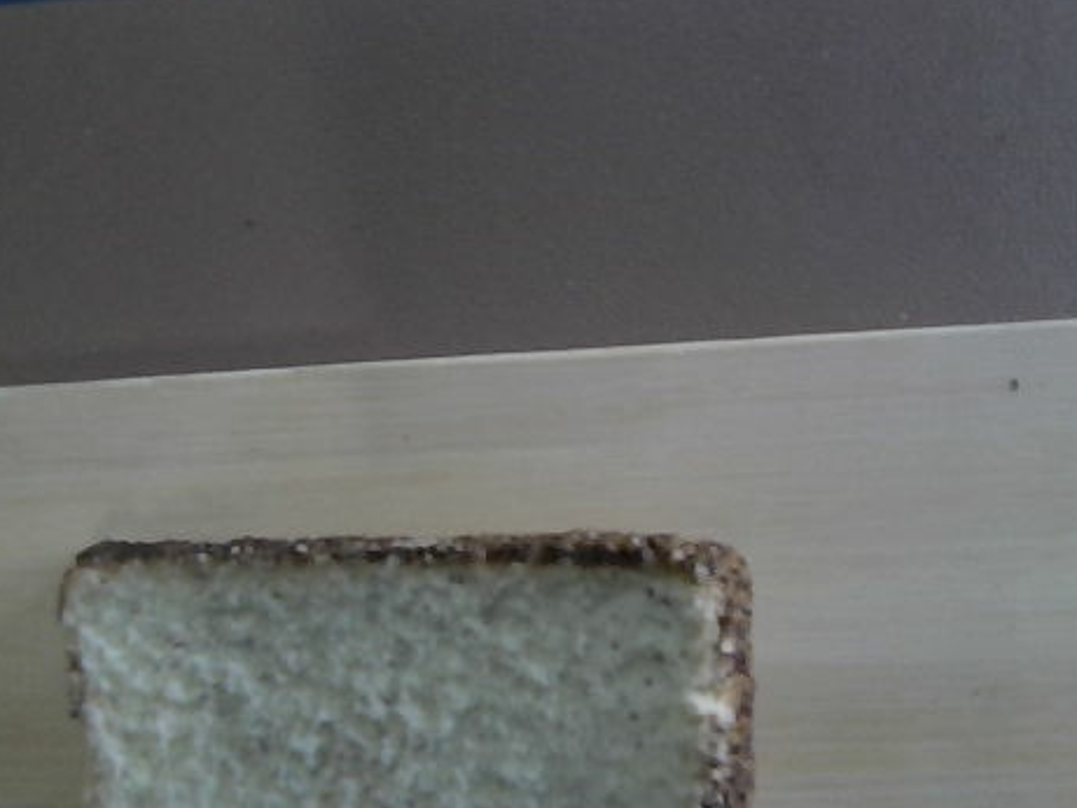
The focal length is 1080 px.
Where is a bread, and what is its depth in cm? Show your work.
Pixel: (405, 767)
Opposite edges: (93, 762), (751, 749)
Apparent span = √((751 − 93)² + (762 − 749)²) = 658 px
True span ≈ 8.4 cm
Depth = focal length × true span / apparent span = 1080 × 8.4 / 658 = 13.8 cm
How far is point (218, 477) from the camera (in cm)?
18.7
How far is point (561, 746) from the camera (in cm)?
13.3
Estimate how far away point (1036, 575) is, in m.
0.177
